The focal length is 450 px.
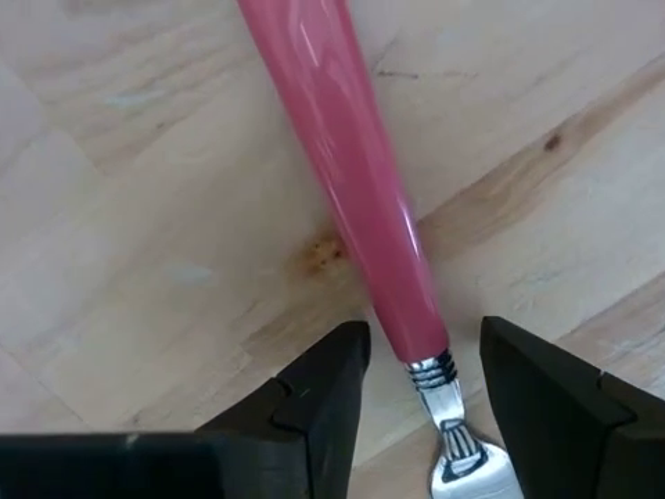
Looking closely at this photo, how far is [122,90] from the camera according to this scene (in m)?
0.09

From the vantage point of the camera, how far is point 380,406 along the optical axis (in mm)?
101

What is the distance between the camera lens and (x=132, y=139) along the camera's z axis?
89 millimetres

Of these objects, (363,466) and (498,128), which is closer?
(498,128)

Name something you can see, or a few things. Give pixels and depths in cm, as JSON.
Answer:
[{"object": "pink-handled utensil", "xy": [342, 165], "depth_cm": 8.2}]

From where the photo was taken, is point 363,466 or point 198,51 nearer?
point 198,51

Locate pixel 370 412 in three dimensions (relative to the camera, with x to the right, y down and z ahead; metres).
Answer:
(0.009, 0.037, 0.102)

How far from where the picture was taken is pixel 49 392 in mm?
106

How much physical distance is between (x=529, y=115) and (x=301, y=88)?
4.2 cm

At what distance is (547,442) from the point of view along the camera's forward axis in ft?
0.23

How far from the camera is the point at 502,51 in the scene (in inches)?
3.07

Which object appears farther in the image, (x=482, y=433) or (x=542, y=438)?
(x=482, y=433)

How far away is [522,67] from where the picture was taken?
0.08 meters

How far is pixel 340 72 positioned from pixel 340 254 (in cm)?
3.4

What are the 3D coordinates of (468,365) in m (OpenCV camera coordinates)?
(0.030, 0.025, 0.095)

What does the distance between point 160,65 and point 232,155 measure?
20 mm

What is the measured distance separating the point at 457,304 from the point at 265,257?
0.04 metres

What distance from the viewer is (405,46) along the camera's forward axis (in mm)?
80
